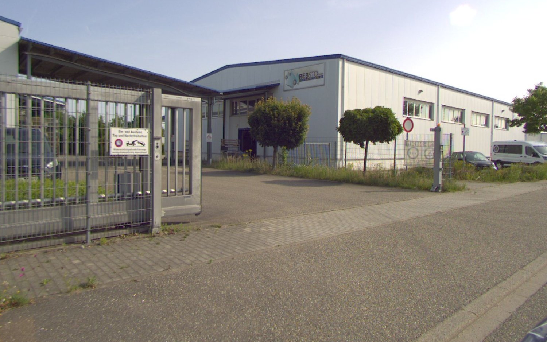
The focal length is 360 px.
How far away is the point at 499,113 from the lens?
48077mm

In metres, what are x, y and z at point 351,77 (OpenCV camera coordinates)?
(5.47, -6.33, 25.71)

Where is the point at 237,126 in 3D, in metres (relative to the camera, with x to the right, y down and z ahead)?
(-3.36, -3.96, 33.19)

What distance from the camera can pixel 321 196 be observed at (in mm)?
10662

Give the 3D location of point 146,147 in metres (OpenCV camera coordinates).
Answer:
(-2.00, -0.36, 5.55)

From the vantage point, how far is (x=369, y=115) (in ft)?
48.7

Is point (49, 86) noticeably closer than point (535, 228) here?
Yes

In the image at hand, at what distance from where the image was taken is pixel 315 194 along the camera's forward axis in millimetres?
11066

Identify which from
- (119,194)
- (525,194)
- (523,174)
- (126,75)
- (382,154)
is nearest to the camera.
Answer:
(119,194)

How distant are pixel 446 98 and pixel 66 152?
38023 mm

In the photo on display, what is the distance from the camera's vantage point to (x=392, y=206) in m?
9.47

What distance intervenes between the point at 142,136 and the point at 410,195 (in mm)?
8591

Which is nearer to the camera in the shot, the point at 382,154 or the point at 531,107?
the point at 382,154

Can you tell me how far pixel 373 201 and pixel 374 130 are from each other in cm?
546

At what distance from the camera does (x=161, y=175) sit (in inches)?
225

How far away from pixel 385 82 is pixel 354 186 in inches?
691

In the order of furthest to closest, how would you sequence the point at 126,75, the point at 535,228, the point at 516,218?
the point at 126,75, the point at 516,218, the point at 535,228

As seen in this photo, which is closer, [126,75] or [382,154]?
[126,75]

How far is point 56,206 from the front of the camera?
4.88m

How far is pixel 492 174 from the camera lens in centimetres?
1886

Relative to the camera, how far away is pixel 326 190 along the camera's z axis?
12236mm

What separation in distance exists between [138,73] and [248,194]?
15462 mm

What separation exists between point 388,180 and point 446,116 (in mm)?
26214
